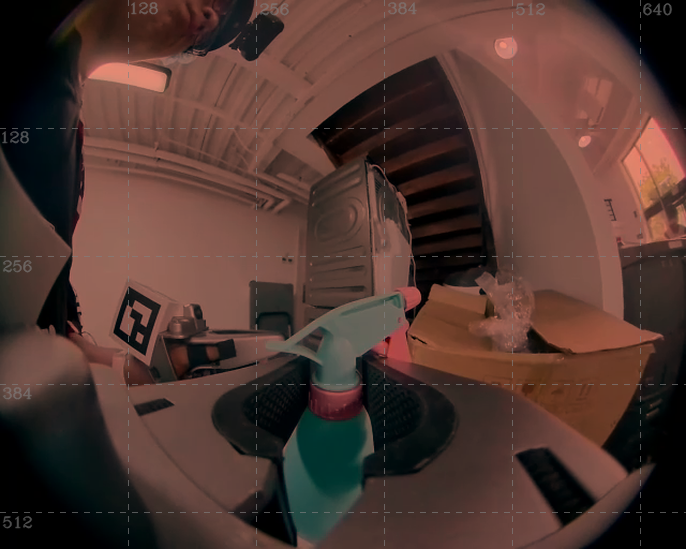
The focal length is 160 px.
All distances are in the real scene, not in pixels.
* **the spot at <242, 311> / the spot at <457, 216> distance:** 9.1 feet
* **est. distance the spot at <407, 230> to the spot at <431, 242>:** 3.6 feet
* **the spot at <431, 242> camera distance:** 6.2 feet
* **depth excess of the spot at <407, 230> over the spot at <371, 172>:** 0.8 feet
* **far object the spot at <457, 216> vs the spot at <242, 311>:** The spot at <242, 311>
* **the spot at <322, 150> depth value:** 4.4 feet
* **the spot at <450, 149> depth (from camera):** 3.3 feet
